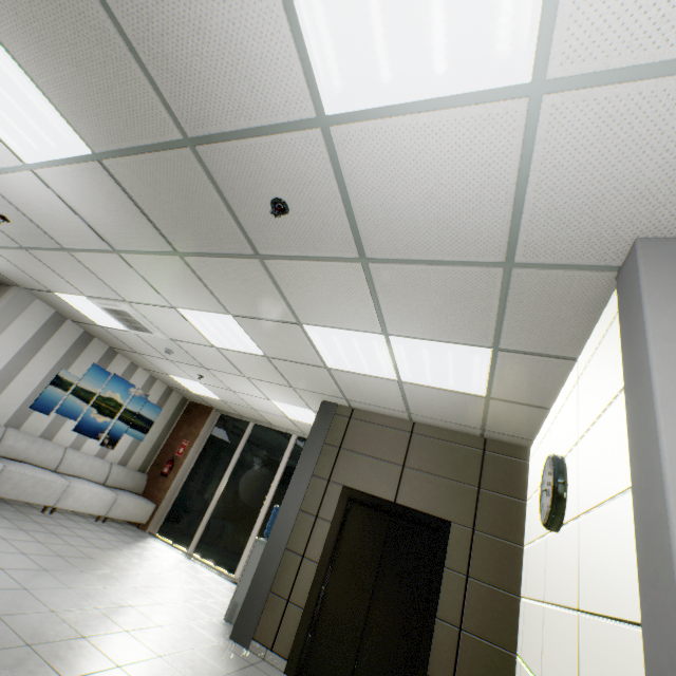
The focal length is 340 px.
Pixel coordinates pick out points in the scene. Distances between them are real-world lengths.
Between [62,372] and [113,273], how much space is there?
418 centimetres

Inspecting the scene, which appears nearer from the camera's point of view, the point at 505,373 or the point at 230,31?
the point at 230,31

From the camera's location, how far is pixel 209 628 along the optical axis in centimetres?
425

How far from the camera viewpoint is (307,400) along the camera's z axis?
6.10 metres

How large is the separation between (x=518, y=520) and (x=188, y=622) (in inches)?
167

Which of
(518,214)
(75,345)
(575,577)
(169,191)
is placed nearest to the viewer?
(518,214)

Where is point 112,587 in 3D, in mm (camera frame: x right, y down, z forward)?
(-2867, 3176, 4297)

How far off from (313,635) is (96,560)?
3.42m

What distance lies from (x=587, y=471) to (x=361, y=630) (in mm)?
3507

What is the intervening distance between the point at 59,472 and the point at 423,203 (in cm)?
873

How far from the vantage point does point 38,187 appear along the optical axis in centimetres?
327

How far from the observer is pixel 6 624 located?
2777mm

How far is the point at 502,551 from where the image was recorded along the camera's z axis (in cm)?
397

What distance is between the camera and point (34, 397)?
6641 millimetres

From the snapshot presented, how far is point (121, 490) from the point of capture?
26.3ft

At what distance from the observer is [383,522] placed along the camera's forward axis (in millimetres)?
4590

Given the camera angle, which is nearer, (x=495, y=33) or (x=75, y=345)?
(x=495, y=33)

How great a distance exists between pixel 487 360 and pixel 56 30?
12.3 ft

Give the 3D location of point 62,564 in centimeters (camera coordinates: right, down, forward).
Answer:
(-357, 294, 439)

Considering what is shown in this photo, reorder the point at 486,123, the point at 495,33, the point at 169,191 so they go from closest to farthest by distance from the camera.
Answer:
the point at 495,33, the point at 486,123, the point at 169,191

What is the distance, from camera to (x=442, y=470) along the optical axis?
4.64m

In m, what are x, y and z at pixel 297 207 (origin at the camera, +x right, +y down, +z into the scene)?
(-0.29, -0.92, 2.37)

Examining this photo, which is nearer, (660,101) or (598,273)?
(660,101)
